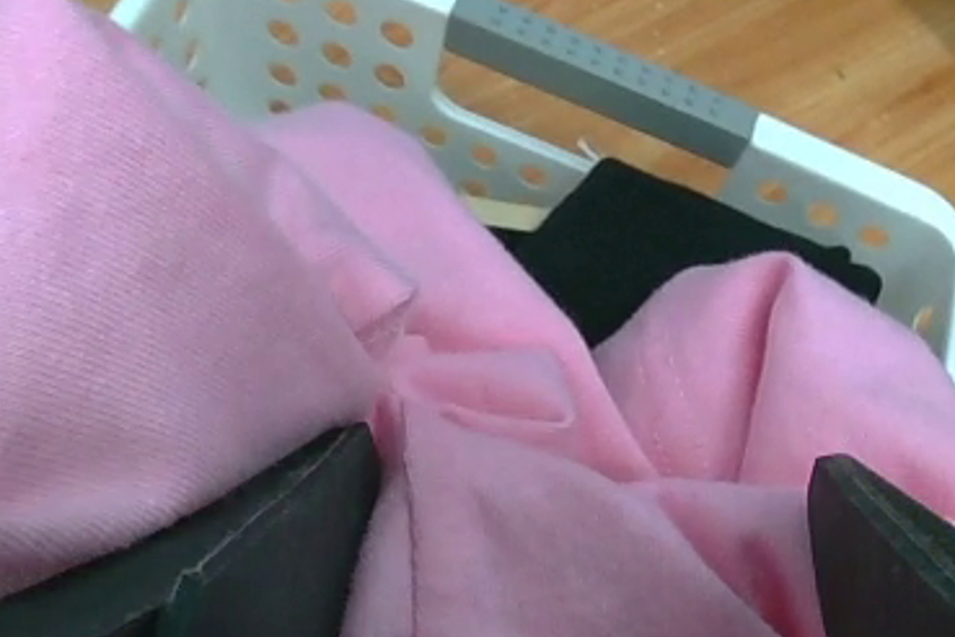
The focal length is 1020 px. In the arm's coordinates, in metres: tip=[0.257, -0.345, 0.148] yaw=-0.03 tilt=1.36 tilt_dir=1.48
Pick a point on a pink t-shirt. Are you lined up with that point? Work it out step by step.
Pink t-shirt: pixel (91, 309)
Going straight down, the gripper lands at: (590, 469)
Offset right in the image ≈ -0.062 m
Offset up in the image ≈ -0.004 m
Image right, in the arm's axes = (cos(yaw), sin(yaw)) = (cos(-0.03), sin(-0.03)) = (1.000, -0.030)
Image up, in the arm's axes = (-sin(yaw), cos(yaw)) = (0.030, 1.000)
Move = offset right × image right + offset up × image up = -0.062 × (1.000, -0.030) + (-0.004) × (0.030, 1.000) = (-0.062, -0.002) m
Target = tip + move = (0.257, -0.345) + (-0.062, -0.002) = (0.195, -0.347) m
Distance to move = √((-0.062)² + (-0.002)²) = 0.062 m
Lined up (within 0.02 m)? 0.062 ≥ 0.02, so no
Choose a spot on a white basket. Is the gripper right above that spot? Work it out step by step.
White basket: pixel (606, 63)
Going straight down, the gripper lands at: (590, 469)
Offset right in the image ≈ 0.012 m
Offset up in the image ≈ 0.122 m
Image right, in the arm's axes = (cos(yaw), sin(yaw)) = (cos(-0.03), sin(-0.03)) = (1.000, -0.030)
Image up, in the arm's axes = (-sin(yaw), cos(yaw)) = (0.030, 1.000)
Move = offset right × image right + offset up × image up = 0.012 × (1.000, -0.030) + 0.122 × (0.030, 1.000) = (0.016, 0.122) m
Target = tip + move = (0.257, -0.345) + (0.016, 0.122) = (0.273, -0.223) m
Distance to move = √(0.016² + 0.122²) = 0.123 m
Lined up (within 0.02 m)? 0.123 ≥ 0.02, so no
